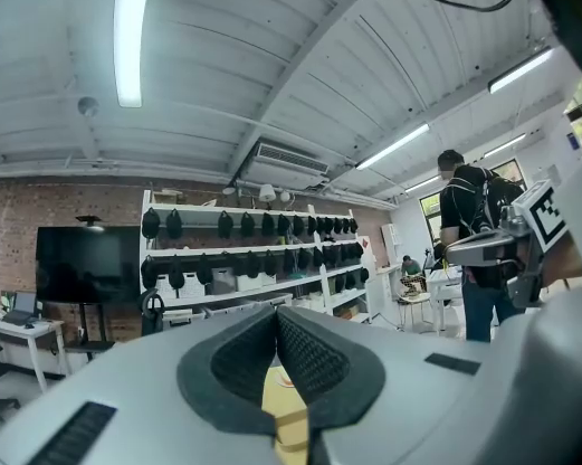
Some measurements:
Query: how much farther is the point at 313,148 compared to the point at 276,102
[1] 7.6 feet [2] 35.5 feet [3] 3.5 feet [4] 16.4 feet
Result: [3]
Query: Find the depth of the point at 188,187.
[1] 4.4 feet [2] 6.7 feet
Result: [2]
Query: Can you tell how far the point at 162,261 is from the camera?
[1] 8.7 feet [2] 5.2 feet
Result: [2]
Query: Where along the depth axis is the point at 387,132, counting from the camera?
[1] 4.5 feet [2] 7.3 feet
Result: [2]
Query: Hey, which is nearer the camera, the point at 378,252 or the point at 365,112?
[1] the point at 365,112 [2] the point at 378,252
Result: [1]
Query: How far is the point at 276,102 located from the point at 365,112?
[1] 1.4 feet [2] 4.0 feet [3] 2.4 feet
Result: [2]
